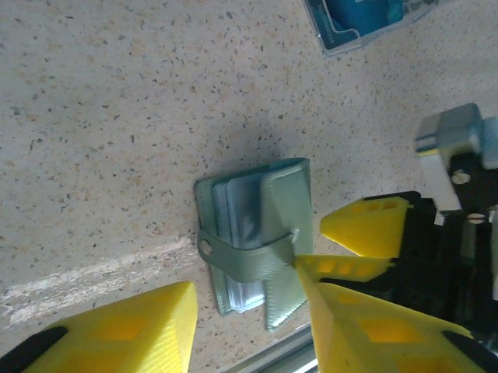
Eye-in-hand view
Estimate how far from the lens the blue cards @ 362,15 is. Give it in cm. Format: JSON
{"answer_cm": 20.3}

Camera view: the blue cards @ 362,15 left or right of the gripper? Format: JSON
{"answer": "right"}

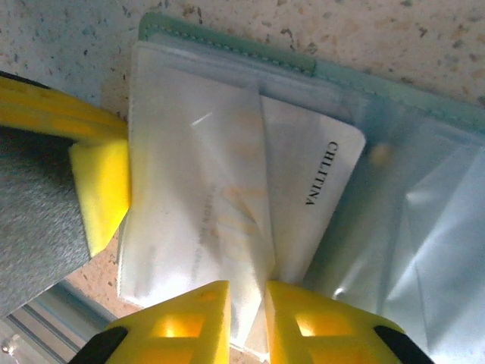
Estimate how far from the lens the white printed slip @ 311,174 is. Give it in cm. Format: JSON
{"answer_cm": 7.5}

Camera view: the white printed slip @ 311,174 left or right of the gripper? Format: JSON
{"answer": "right"}

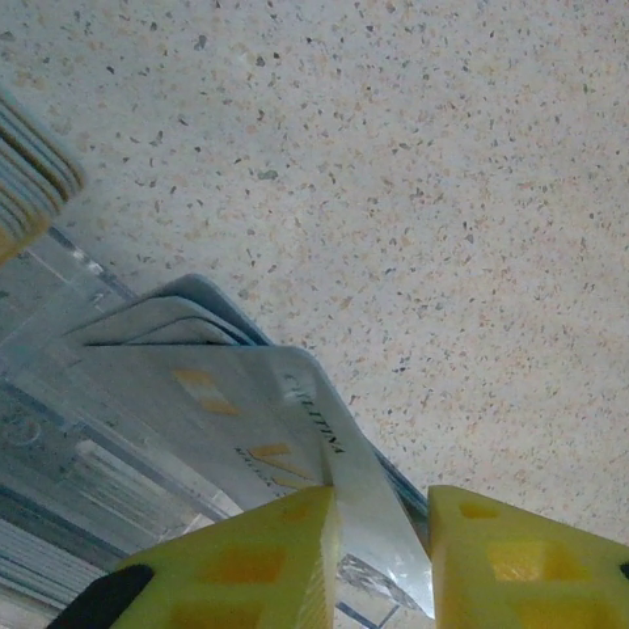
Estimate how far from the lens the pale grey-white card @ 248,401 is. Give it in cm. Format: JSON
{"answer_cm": 8.7}

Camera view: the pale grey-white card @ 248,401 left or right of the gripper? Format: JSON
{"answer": "left"}

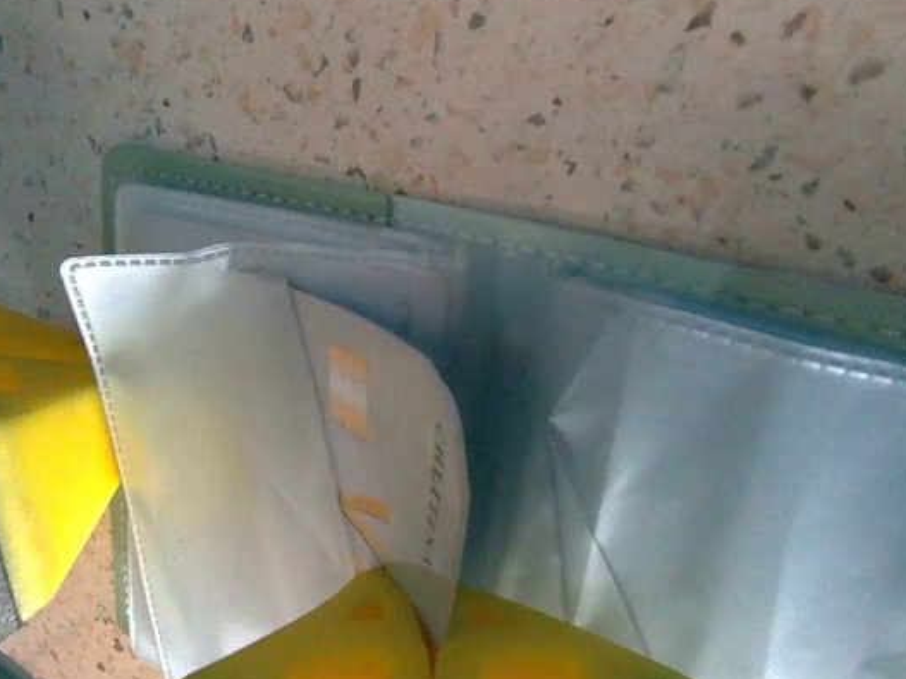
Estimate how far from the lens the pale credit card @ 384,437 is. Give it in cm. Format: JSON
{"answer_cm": 8.6}

